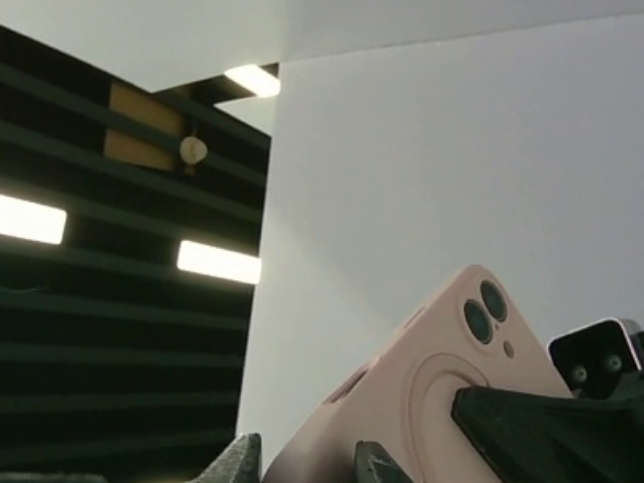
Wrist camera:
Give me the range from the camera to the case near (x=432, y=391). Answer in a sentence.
I'd estimate 0.181 m.
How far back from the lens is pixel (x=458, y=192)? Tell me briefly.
0.708 m or so.
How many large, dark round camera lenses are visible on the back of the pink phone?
Two.
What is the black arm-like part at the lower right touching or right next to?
It is against the back of the pink phone.
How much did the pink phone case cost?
Can't tell from the photo.
